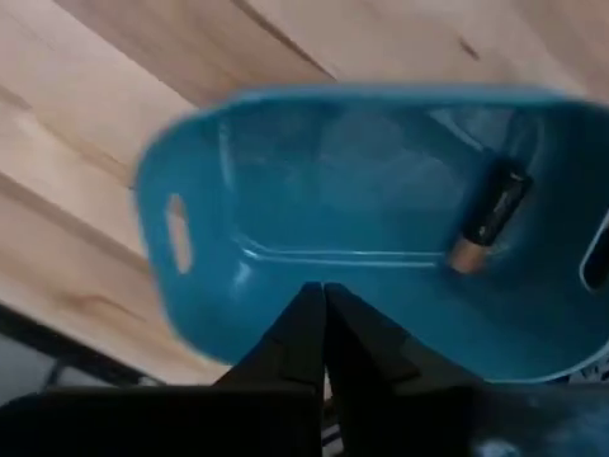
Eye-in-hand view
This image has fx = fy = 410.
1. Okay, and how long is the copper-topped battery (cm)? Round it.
5 cm or so.
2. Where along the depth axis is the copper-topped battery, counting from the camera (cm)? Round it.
Roughly 17 cm from the viewpoint.
